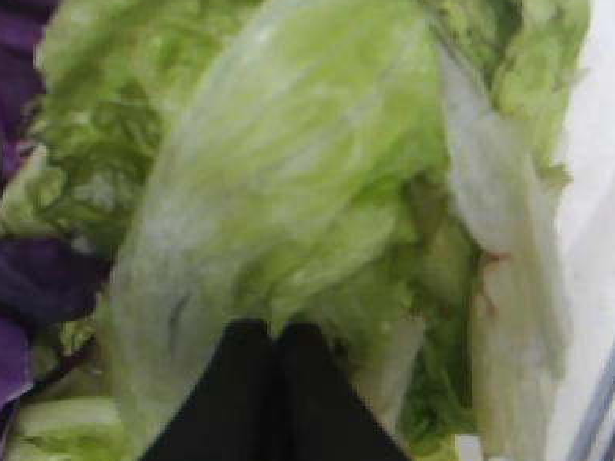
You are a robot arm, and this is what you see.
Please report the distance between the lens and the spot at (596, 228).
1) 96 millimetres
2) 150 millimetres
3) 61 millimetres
2
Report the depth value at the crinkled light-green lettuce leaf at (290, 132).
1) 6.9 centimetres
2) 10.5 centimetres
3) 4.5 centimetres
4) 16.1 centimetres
2
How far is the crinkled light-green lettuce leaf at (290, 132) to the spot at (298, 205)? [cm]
1.0 centimetres.
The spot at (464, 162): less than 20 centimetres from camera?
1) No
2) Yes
2
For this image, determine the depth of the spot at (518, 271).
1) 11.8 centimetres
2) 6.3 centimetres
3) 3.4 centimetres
1
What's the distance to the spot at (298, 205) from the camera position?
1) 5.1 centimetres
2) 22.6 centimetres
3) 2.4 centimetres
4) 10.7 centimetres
4
